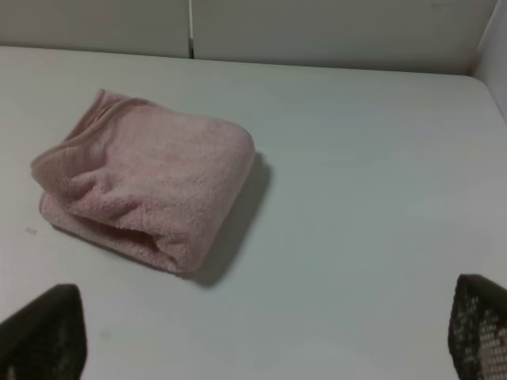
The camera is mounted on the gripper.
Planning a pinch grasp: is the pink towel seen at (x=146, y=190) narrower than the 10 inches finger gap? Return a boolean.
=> True
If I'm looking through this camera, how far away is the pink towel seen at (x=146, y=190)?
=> 424 millimeters.
